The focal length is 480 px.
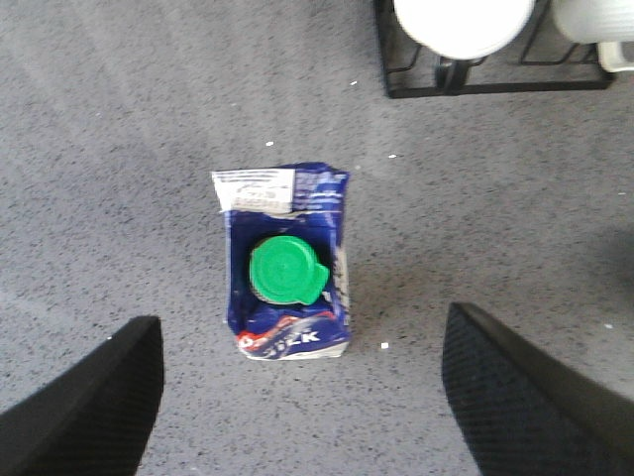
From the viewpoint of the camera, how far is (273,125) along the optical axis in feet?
1.55

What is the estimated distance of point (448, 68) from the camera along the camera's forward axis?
0.40 metres

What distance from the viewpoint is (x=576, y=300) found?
16.37 inches

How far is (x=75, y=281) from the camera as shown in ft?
1.36

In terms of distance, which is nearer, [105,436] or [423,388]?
[105,436]

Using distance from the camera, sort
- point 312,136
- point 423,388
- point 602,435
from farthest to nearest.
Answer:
1. point 312,136
2. point 423,388
3. point 602,435

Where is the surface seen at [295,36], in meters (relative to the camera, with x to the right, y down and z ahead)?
(-0.023, -0.189, 0.513)

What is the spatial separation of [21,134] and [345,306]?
38.8cm

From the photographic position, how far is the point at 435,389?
1.278 ft

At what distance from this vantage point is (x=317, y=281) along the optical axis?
21.7 centimetres

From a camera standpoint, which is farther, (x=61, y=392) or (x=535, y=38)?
(x=535, y=38)

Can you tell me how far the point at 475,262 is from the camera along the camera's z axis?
428 millimetres

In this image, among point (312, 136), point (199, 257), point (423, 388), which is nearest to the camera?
point (423, 388)

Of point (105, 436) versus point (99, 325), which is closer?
point (105, 436)

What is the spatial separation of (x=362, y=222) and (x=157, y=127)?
217mm

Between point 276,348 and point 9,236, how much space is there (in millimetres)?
303

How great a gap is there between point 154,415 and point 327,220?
13.9 centimetres

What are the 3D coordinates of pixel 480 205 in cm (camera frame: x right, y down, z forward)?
(15.0, -1.0, 44.8)

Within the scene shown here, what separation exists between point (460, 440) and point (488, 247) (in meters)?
0.16

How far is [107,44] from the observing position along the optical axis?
0.50 meters

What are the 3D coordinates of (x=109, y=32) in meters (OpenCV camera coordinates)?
(-0.216, -0.191, 0.509)

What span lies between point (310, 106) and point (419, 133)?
0.11m

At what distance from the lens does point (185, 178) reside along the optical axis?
450mm
